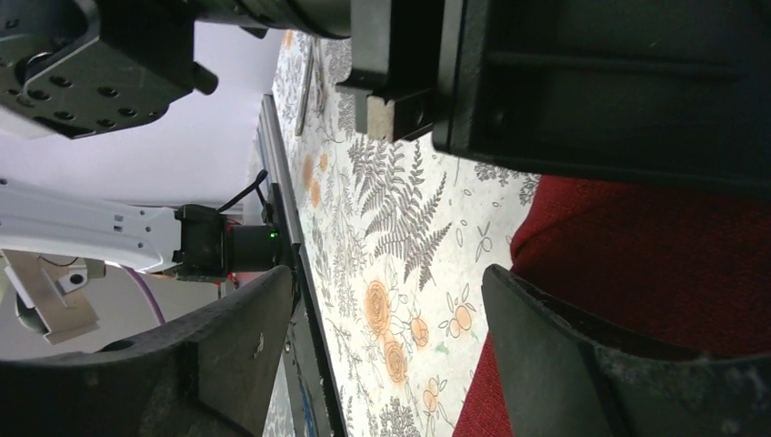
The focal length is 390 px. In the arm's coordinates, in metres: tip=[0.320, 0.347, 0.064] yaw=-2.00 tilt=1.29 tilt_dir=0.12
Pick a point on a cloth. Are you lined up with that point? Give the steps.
Cloth: at (646, 254)
Where the gripper would land if lowered vertically: (504, 268)
Error right in the picture ≈ 0.068 m
Error up in the picture ≈ 0.006 m
Picture right, in the arm's axes = (cos(yaw), sin(yaw)) = (cos(-2.00), sin(-2.00)) = (-0.416, -0.909)
Picture up, in the arm's axes = (-sin(yaw), cos(yaw)) = (0.909, -0.416)
Move = error right × picture right + error up × picture up = 0.068 × (-0.416, -0.909) + 0.006 × (0.909, -0.416) = (-0.023, -0.064) m
Goal = tip + move = (0.320, 0.347) + (-0.023, -0.064) = (0.297, 0.283) m
Distance to move = √((-0.023)² + (-0.064)²) = 0.068 m
Lined up (within 0.02 m)? 0.068 ≥ 0.02, so no
